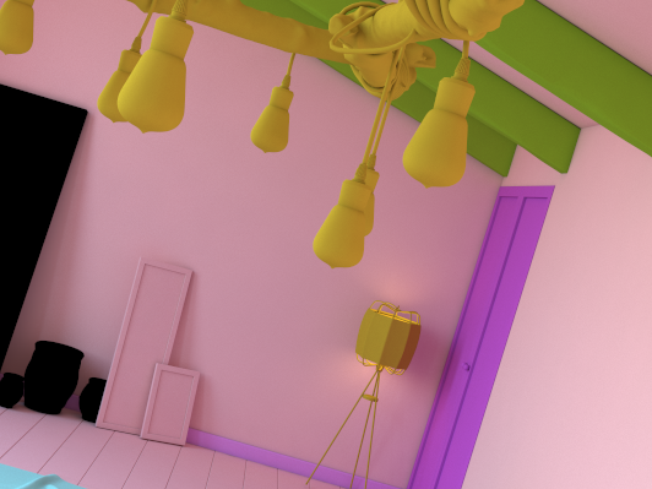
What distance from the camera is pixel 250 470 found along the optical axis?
8.10 meters

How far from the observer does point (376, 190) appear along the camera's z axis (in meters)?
8.32

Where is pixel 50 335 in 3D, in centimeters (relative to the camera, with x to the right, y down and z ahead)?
(-208, 69, 827)

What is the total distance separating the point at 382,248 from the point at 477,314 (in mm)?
934

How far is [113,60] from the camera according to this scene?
8.19 m

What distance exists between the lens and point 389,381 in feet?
27.5

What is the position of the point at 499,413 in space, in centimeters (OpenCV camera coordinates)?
(102, 100, 639)

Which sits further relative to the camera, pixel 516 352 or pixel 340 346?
pixel 340 346

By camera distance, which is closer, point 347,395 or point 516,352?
point 516,352

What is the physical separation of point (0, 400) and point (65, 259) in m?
1.16

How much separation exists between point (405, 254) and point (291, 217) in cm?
92

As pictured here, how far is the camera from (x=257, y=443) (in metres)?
8.38

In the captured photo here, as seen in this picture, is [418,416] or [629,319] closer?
[629,319]

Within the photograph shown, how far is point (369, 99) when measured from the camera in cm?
828

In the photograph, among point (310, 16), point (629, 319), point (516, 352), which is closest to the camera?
point (629, 319)

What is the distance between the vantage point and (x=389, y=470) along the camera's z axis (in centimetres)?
843

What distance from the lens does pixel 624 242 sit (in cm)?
508

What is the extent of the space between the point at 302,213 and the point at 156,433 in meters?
1.97

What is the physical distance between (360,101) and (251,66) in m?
0.87

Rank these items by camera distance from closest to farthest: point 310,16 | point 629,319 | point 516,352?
point 629,319, point 516,352, point 310,16

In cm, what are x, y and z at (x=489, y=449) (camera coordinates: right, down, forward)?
(96, 120, 637)

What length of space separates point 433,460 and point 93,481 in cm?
250

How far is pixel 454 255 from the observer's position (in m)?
8.37
